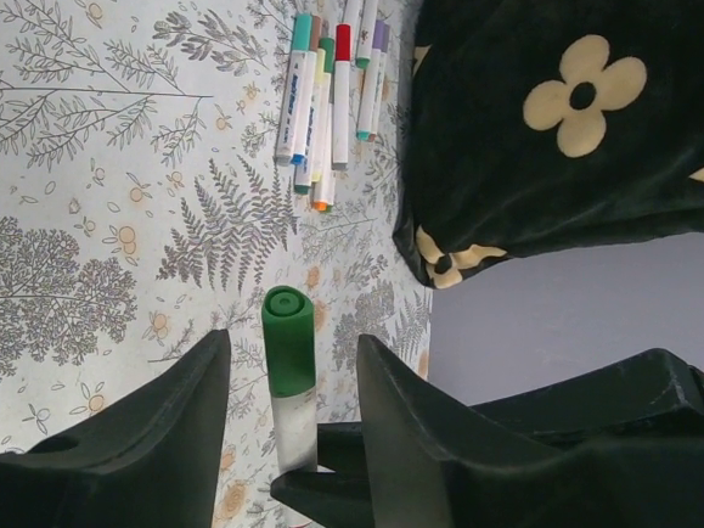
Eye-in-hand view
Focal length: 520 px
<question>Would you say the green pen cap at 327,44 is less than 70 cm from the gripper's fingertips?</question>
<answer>yep</answer>
